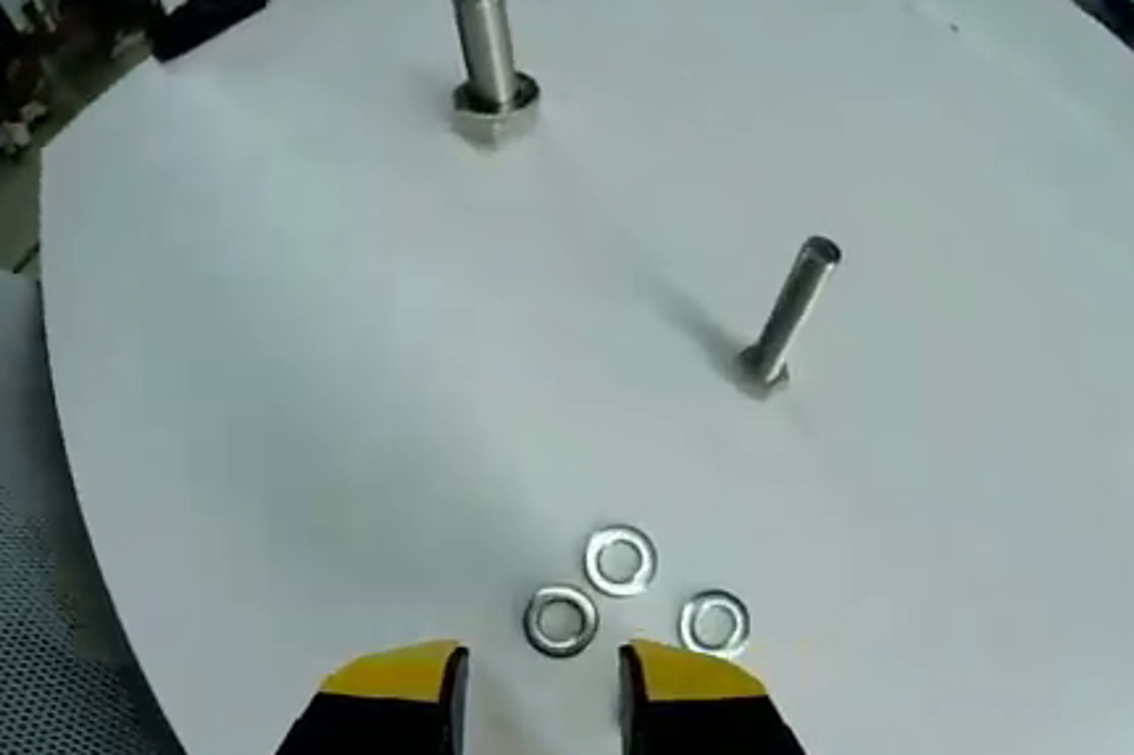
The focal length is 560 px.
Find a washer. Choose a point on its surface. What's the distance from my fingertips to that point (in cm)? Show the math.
Where the fingertips would meet: pixel (561, 629), depth ≈ 12.8 cm
Washer: pixel (561, 648), depth ≈ 13.4 cm
Ahead = object depth − fingertip depth = 13.4 − 12.8 = 0.6 cm
Right of the fingertips ≈ 0.1 cm
Down from the fingertips ≈ 0.9 cm
Total distance = √(ahead² + right² + down²) = √(0.6² + 0.1² + 0.9²) = 1.1 cm
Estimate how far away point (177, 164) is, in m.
0.25
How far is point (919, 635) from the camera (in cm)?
12.0
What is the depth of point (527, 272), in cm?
18.3
